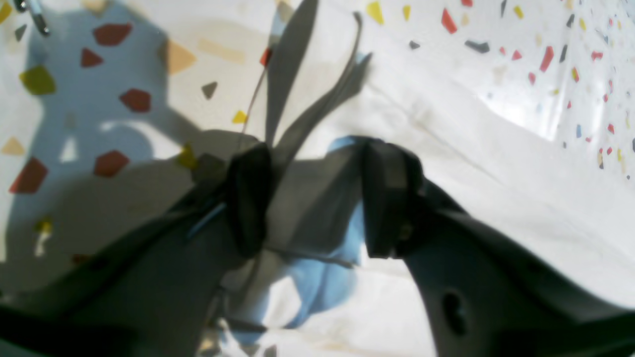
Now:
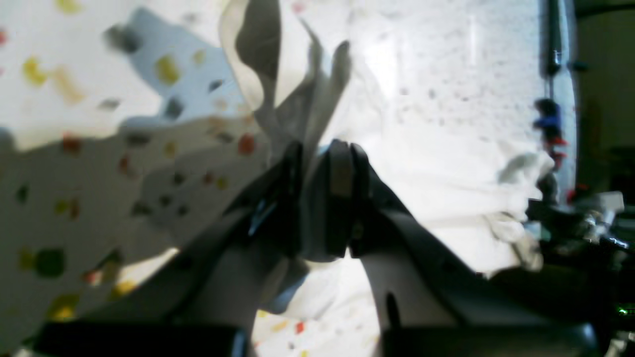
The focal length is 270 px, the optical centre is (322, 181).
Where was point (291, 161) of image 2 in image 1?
on the gripper
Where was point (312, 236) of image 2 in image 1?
moved
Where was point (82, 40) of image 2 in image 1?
out of view
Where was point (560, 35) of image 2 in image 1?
out of view
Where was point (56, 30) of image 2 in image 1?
out of view
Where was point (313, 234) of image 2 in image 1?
moved
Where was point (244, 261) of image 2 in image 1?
on the gripper
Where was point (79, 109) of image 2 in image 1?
out of view
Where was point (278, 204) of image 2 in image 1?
on the gripper
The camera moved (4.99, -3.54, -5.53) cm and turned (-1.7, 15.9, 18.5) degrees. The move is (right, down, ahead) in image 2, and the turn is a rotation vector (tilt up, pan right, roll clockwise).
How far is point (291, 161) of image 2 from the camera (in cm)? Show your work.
Match in image 1: it moves with the camera, so can't triangulate
Depth by eye ≈ 10.5 cm
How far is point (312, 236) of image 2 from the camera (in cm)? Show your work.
Match in image 1: it moved, so can't triangulate
Depth by eye ≈ 10.1 cm
